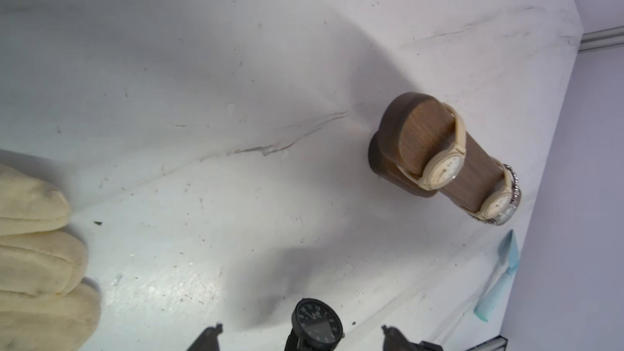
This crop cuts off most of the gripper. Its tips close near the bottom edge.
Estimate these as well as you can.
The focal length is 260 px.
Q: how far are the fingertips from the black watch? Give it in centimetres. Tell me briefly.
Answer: 10.7 centimetres away.
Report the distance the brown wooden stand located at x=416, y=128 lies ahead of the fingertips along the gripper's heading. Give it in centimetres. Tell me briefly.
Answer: 12.1 centimetres.
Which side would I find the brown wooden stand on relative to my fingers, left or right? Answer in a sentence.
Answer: For the brown wooden stand, it's right.
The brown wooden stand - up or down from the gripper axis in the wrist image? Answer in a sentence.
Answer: Go up.
